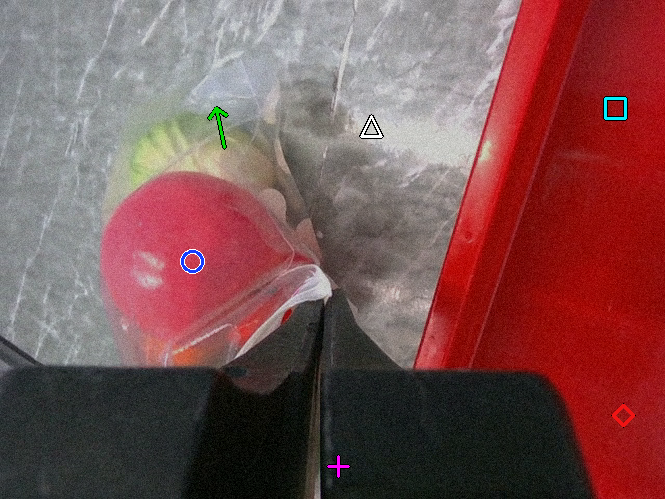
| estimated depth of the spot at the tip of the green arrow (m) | 0.31 |
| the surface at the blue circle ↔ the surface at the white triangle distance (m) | 0.15 |
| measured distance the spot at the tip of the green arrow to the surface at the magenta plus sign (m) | 0.32 |
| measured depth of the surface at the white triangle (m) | 0.26 |
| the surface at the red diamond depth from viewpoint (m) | 0.22 |
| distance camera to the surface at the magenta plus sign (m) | 0.03 |
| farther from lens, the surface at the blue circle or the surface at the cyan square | surface at the cyan square |
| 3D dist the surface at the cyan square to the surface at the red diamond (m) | 0.16 |
